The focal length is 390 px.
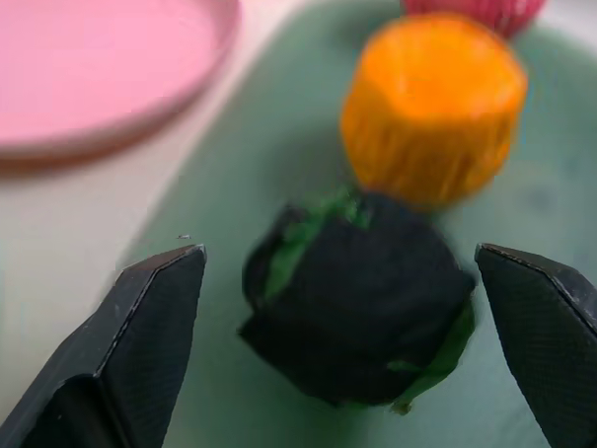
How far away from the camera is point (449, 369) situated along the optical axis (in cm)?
9.7

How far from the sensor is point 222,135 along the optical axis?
7.14 inches

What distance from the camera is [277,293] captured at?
90 millimetres

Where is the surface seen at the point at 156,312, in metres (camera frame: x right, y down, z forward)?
(-0.026, 0.016, 0.072)

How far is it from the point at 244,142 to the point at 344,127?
0.054 m

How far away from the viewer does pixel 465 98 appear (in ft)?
0.396

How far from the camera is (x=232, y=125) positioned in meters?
0.185

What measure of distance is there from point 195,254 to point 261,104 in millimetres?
117

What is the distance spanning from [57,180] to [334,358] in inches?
5.69

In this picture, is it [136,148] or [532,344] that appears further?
[136,148]

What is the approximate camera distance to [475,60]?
13.0 centimetres

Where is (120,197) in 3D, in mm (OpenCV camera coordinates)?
(-74, -11, 163)

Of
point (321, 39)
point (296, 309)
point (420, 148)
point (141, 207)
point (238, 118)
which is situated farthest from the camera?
point (321, 39)

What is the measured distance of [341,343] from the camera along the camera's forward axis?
0.287 feet

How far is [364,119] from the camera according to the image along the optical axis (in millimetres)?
133

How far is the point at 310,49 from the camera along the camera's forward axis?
21.8 centimetres

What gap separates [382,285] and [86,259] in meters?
0.115

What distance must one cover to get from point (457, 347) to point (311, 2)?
0.230m

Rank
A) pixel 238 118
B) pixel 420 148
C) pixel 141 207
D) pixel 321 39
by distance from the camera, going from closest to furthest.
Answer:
pixel 420 148, pixel 141 207, pixel 238 118, pixel 321 39

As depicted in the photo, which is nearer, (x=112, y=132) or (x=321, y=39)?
(x=112, y=132)

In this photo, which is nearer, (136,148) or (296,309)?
(296,309)

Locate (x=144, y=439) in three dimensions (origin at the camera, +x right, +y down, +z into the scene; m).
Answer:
(-0.026, 0.036, 0.065)

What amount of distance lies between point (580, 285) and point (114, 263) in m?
0.142
